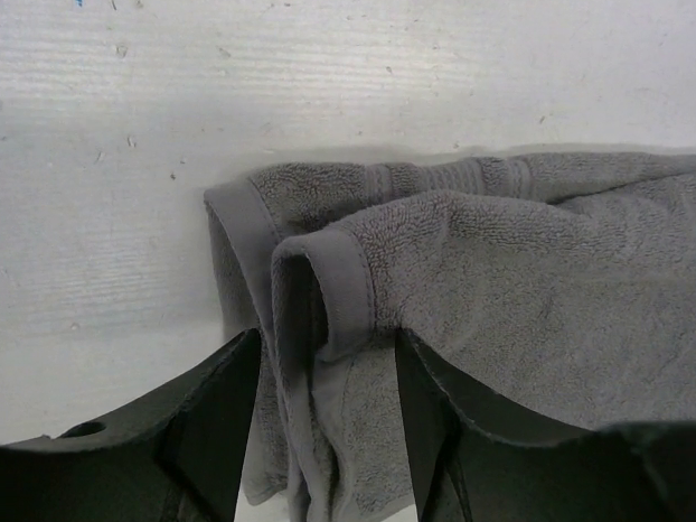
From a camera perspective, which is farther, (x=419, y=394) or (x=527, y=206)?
(x=527, y=206)

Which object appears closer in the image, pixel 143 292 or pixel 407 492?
pixel 143 292

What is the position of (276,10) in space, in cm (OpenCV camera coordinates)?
(-2.6, -9.1, 15.8)

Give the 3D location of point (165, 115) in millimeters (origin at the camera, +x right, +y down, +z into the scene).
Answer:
(-67, -53, 160)

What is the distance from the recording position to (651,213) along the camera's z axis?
19.3 centimetres

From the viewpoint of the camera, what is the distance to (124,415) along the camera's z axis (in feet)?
0.263

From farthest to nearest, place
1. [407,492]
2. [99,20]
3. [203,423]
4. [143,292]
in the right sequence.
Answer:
[407,492] → [143,292] → [99,20] → [203,423]

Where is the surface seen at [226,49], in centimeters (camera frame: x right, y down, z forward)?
(-4.4, -7.7, 15.8)

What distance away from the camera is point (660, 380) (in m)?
0.245

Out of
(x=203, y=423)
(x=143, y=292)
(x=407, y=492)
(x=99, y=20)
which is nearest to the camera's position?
(x=203, y=423)

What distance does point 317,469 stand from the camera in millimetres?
169

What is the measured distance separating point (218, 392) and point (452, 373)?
0.174 ft

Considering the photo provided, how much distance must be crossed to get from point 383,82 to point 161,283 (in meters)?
0.121

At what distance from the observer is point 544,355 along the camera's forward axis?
0.209m

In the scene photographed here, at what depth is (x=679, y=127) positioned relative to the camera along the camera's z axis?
218 mm

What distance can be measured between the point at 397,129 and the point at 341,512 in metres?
0.164

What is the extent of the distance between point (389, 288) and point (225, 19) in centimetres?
11.2

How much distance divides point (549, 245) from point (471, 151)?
2.12 inches

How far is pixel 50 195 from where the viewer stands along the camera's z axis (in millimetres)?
158

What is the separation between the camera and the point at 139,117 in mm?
158

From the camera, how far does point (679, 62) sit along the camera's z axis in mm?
207

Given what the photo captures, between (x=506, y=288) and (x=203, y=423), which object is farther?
(x=506, y=288)

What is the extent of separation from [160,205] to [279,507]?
0.167m
